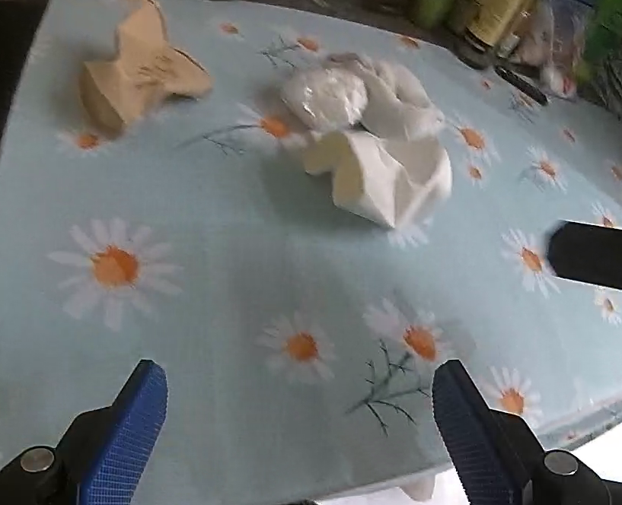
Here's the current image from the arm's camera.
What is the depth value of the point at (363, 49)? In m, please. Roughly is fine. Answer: 0.44 meters.
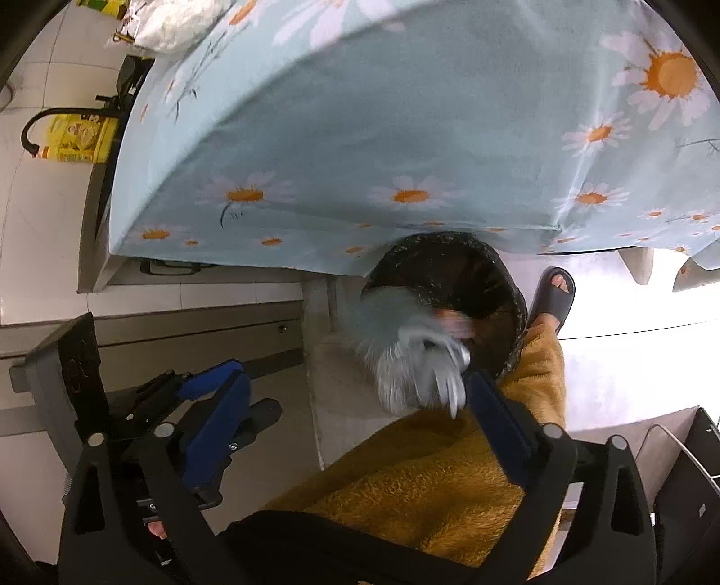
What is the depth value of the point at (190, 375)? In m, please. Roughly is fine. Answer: 0.19 meters.
